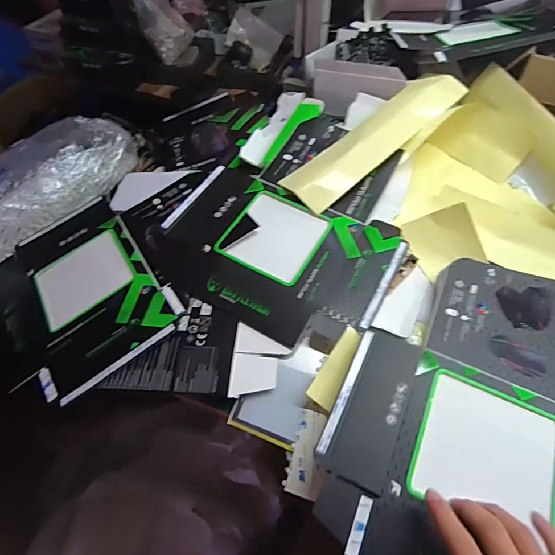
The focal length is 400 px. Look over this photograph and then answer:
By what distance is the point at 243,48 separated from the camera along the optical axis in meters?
0.87

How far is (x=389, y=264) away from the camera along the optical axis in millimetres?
515

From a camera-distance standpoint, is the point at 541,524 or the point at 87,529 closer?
the point at 541,524

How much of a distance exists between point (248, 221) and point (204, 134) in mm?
281

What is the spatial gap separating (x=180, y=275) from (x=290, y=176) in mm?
225

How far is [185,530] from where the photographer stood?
87.5cm

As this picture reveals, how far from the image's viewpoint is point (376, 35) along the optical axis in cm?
76.1

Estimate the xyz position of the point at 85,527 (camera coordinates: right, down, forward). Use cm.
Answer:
(-37.4, 48.5, 82.6)

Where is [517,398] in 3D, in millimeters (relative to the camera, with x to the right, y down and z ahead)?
(246, 123, 407)

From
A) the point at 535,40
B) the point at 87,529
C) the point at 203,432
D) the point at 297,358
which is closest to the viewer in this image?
the point at 297,358

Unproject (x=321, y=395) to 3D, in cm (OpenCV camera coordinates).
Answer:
(4.8, 12.7, 43.8)

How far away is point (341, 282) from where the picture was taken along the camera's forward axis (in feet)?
1.66

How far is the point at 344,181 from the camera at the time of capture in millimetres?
576

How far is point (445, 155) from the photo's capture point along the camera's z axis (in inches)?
26.17

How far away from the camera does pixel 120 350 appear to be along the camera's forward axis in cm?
48.7

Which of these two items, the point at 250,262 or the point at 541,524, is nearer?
the point at 541,524

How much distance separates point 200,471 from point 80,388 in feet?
1.84

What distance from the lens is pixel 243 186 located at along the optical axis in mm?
600

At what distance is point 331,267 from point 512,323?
0.22 m

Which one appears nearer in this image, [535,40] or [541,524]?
[541,524]

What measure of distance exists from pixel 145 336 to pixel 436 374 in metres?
0.34

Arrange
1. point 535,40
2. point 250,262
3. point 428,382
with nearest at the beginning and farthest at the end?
point 428,382
point 250,262
point 535,40

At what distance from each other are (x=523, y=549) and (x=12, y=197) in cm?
75.2
